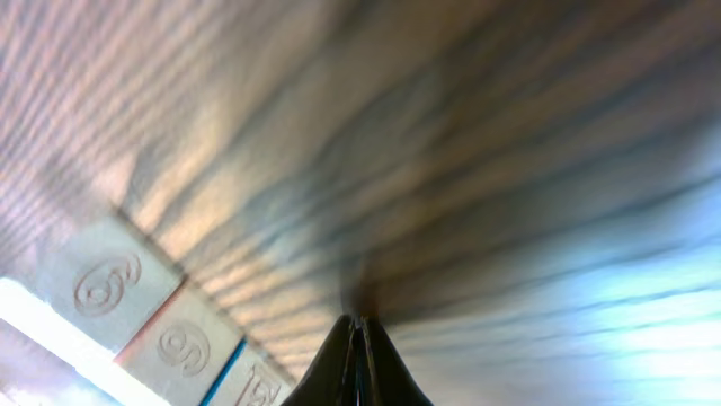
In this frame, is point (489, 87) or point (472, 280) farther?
point (472, 280)

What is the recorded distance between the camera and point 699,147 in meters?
0.043

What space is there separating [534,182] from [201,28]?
0.057m

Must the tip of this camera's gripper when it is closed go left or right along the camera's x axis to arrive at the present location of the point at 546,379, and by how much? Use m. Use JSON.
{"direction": "right", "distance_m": 0.042}

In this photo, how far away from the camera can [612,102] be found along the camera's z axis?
4.4 centimetres

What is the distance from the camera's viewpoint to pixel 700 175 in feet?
0.148

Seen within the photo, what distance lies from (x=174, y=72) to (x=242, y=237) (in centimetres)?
3.8

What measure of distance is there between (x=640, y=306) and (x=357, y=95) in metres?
0.058

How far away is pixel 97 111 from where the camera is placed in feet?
0.256

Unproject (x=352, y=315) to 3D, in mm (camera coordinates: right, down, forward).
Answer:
(-1, 28, 89)

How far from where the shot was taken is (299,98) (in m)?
0.059

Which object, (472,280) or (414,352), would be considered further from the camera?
(414,352)

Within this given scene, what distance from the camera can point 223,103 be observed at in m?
0.065

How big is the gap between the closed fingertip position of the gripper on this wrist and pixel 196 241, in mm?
48

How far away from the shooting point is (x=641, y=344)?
6.5 centimetres

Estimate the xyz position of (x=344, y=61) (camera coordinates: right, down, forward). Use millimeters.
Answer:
(-2, -20, 53)

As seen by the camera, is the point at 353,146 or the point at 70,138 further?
the point at 70,138

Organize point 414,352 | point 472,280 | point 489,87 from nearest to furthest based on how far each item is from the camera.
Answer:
point 489,87 → point 472,280 → point 414,352

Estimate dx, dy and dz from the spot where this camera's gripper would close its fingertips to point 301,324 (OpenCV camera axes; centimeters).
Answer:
(-1.5, -0.1, 0.5)

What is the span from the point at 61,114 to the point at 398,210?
0.264ft

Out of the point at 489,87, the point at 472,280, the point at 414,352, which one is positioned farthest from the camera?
the point at 414,352

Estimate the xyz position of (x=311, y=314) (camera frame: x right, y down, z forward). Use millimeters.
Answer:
(-12, 29, 95)

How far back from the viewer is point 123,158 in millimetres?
85

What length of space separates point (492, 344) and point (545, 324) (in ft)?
0.046

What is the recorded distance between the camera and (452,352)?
87 millimetres
